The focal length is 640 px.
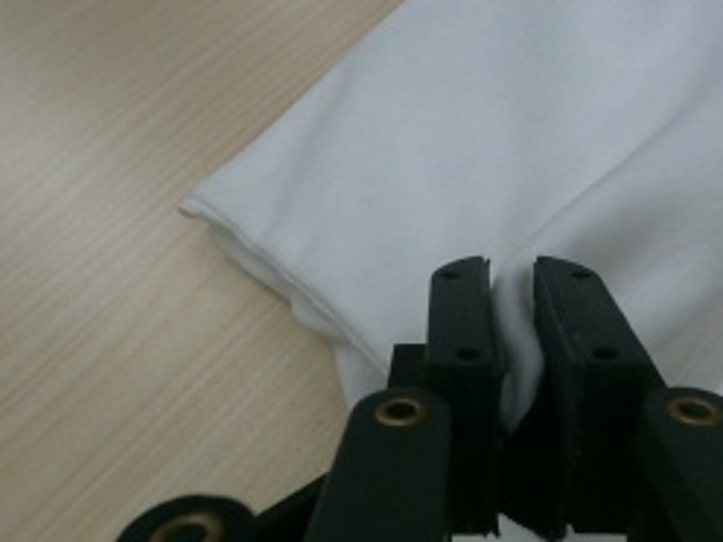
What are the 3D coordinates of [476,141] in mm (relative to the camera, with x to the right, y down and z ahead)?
(33, -37, 176)

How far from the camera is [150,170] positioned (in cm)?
25.4

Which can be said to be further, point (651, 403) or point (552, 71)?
point (552, 71)

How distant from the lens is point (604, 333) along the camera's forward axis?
0.258ft

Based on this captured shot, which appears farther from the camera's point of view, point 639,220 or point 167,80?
point 167,80

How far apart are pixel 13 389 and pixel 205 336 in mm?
63

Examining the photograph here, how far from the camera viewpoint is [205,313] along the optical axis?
0.20 metres

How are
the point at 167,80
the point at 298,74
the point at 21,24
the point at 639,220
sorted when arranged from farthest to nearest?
the point at 21,24 → the point at 167,80 → the point at 298,74 → the point at 639,220

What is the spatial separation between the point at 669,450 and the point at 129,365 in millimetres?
166

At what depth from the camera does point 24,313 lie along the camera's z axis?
0.23 meters

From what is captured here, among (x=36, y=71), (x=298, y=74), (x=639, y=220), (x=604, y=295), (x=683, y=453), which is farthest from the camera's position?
(x=36, y=71)

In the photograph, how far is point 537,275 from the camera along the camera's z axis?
0.10 m

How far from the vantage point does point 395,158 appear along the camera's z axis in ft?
0.59

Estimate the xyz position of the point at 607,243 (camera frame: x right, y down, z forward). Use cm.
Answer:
(5.6, -0.6, 13.7)

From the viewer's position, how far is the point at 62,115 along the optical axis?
30.3cm

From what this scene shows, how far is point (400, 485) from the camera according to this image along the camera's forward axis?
6.0 cm

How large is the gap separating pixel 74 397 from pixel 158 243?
0.06m

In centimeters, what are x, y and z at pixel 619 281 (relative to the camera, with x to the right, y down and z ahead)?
(5.7, 0.2, 13.3)

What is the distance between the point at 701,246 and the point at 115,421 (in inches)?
6.24

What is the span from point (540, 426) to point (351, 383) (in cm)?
7.9

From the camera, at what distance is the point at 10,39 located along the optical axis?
0.38 meters

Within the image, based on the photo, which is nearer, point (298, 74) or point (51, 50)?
point (298, 74)

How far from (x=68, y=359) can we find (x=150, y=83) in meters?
0.14
